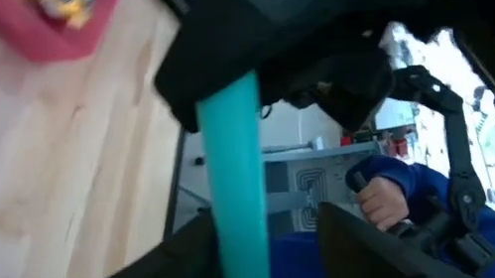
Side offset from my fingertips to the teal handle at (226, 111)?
Left 14 millimeters
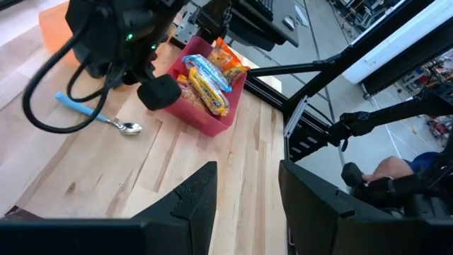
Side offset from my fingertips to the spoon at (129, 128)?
Left 206 millimeters
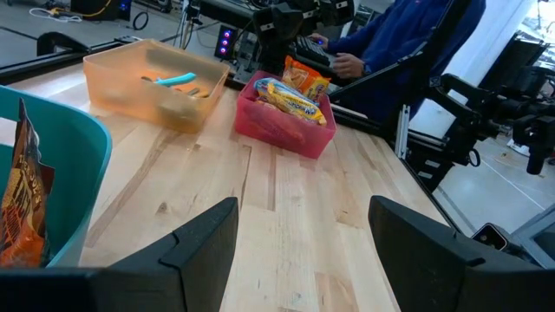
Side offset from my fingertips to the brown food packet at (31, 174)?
Left 142 millimeters
